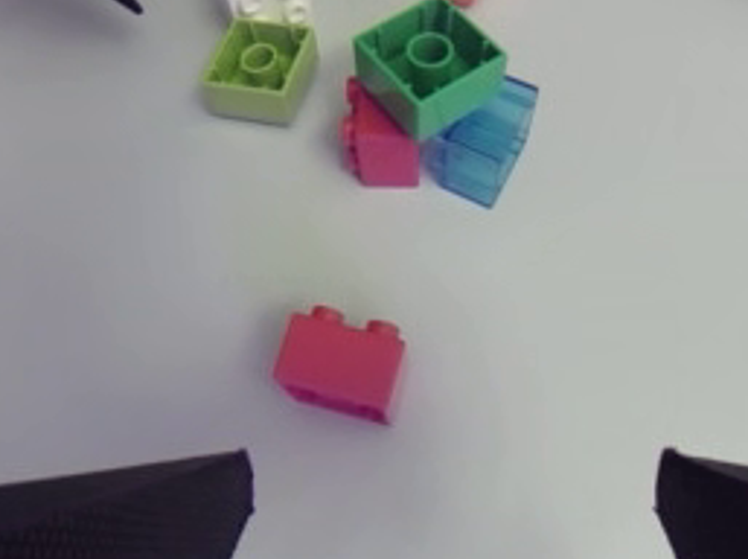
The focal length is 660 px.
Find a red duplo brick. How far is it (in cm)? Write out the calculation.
Location: (336, 362)
Edge pixels: (279, 346), (398, 376)
Apparent size = √((398 − 279)² + (376 − 346)²) = 123 px
Physical size ≈ 3.3 cm
Depth = focal length × physical size ÷ apparent size = 660 × 3.3 ÷ 123 = 17.7 cm
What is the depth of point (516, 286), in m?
0.213
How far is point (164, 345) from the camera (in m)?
0.199
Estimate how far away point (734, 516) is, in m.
0.080
